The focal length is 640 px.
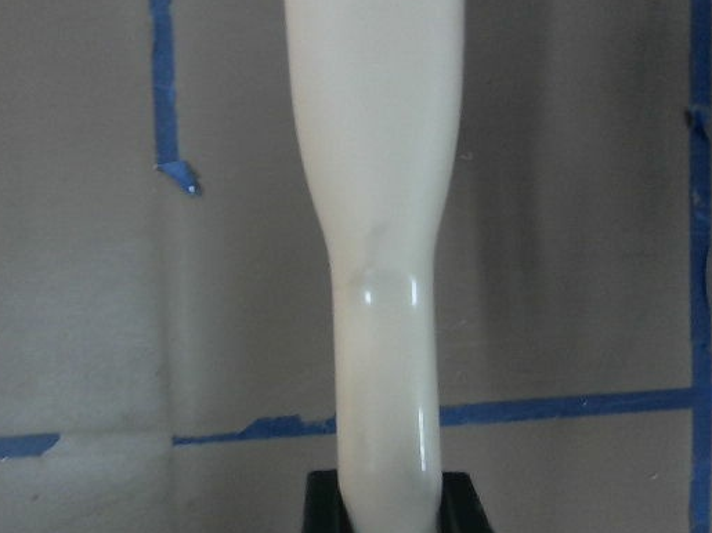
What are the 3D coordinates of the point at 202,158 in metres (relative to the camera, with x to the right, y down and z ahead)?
(-0.069, -0.049, 0.287)

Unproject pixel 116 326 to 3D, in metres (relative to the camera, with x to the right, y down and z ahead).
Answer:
(-0.109, 0.028, 0.290)

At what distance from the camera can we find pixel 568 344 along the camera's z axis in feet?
0.993

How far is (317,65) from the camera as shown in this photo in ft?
0.474

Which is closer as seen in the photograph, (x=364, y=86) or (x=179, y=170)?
(x=364, y=86)

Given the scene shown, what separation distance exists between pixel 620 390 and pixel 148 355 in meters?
0.221

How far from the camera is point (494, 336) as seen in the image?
0.300 m

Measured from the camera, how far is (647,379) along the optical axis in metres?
0.306

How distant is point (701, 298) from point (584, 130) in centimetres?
9.7

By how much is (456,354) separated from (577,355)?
57mm

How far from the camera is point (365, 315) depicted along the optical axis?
144 millimetres

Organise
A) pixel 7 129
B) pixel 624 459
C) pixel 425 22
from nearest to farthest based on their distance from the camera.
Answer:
pixel 425 22 → pixel 7 129 → pixel 624 459

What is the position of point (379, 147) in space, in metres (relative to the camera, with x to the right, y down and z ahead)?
(0.005, -0.026, 0.143)

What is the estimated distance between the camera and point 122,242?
0.944 ft

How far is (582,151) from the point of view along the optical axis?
298mm

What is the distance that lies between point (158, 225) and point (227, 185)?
0.036 m

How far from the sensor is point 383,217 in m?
0.144

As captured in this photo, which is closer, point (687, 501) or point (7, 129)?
point (7, 129)

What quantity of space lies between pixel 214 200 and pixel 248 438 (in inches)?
4.37

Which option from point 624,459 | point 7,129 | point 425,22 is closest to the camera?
point 425,22

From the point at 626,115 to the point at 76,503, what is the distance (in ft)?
1.022

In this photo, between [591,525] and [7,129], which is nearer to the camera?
[7,129]

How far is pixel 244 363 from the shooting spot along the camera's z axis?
0.965 ft
